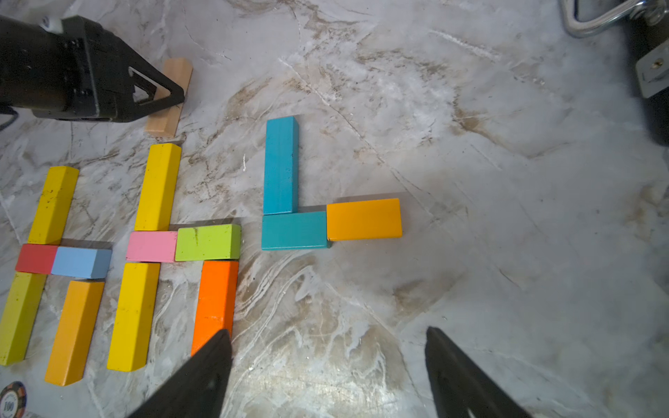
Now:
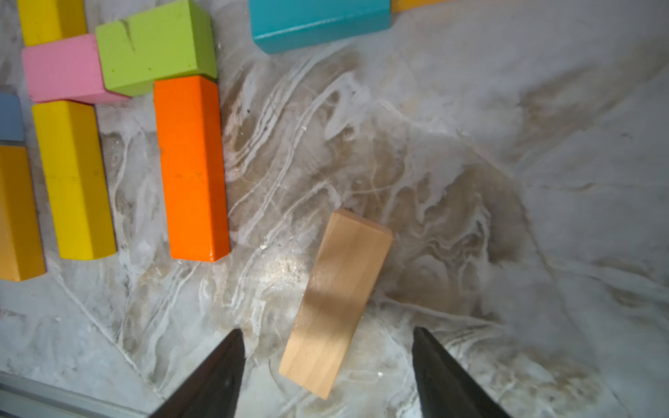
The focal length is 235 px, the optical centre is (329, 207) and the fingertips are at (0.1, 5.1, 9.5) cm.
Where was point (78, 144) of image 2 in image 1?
[146, 288]
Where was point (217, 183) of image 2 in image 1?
[228, 322]
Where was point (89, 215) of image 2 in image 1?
[138, 337]
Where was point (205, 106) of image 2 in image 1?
[230, 277]
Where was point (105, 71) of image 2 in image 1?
[177, 251]
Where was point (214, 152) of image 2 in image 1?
[230, 303]
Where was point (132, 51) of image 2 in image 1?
[196, 244]
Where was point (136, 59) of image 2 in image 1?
[197, 248]
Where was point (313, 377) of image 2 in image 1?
out of view
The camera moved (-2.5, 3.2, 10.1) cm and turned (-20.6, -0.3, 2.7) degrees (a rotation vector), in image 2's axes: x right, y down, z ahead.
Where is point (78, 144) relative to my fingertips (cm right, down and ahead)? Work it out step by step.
Same point in image 1: (146, 288)
Lens distortion: small
With the camera's turn undone = (146, 288) rotated by (20.6, 0.3, -2.7) degrees = (161, 208)
Parallax in x = 161 − 78 = 83 px
Pixels from centre = 161 − 329 = -168 px
Depth = (focal length × move right − pixels from centre × move ahead) / parallax = (235 × (-2.5) − (-168) × 10.1) / 83 = (-587.5 − (-1696.8)) / 83 = 1109.3 / 83 = 13.4 cm
Right of the camera ≈ -14.4 cm
Down from the camera ≈ -3.4 cm
Offset = (right, down, depth) − fingertips = (-14.4, -3.4, 13.4) − (0.1, 5.1, 9.5) = (-14.5, -8.5, 3.9) cm
Would the fingertips close on that exact spot? no
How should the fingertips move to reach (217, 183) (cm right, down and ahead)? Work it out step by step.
Same point in image 1: (228, 322)
Lens distortion: small, but non-square pixels can throw off triangulation
Estimated depth ≈ 12.6 cm
Right of the camera = (x − centre x) × depth / focal length = (217 − 329) × 12.6 / 235 = -6.0 cm
Down from the camera = (y − centre y) × depth / focal length = (183 − 207) × 12.6 / 235 = -1.3 cm
Offset = (right, down, depth) − fingertips = (-6.0, -1.3, 12.6) − (0.1, 5.1, 9.5) = (-6.1, -6.4, 3.1) cm
Would the fingertips close on that exact spot? no
